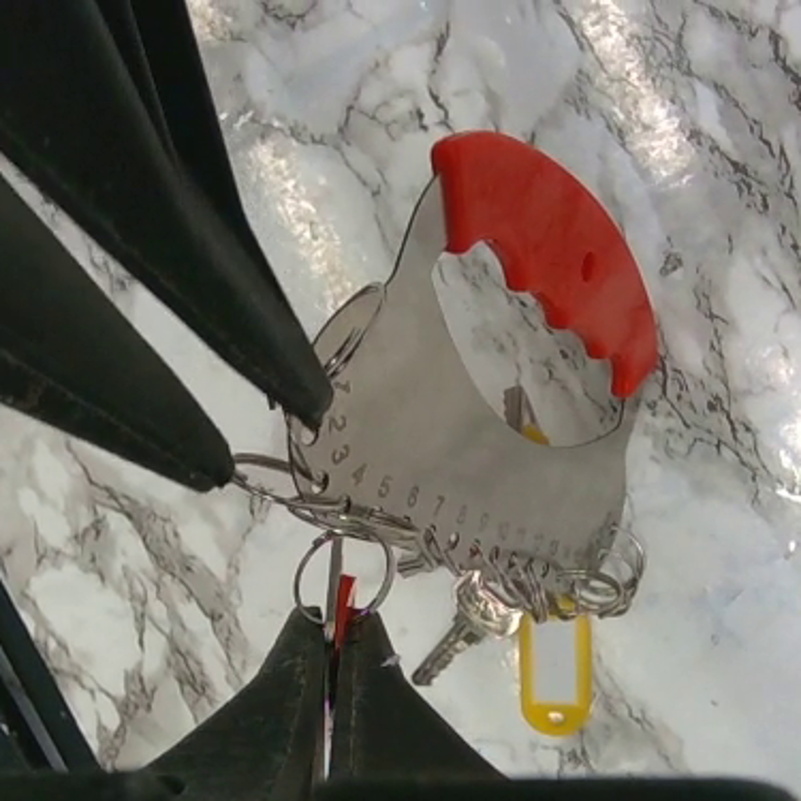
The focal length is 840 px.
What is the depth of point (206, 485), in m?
0.118
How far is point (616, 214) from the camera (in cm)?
23.6
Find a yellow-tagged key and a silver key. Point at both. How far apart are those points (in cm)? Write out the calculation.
Yellow-tagged key: at (552, 695), depth ≈ 27.7 cm
Silver key: at (451, 637), depth ≈ 28.2 cm
Offset in the image plane ≈ 3.8 cm
Depth offset = 28.2 - 27.7 = 0.5 cm
Distance = √(offset in the image plane² + depth offset²) = √(3.8² + 0.5²) = 3.8 cm
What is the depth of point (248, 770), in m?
0.080
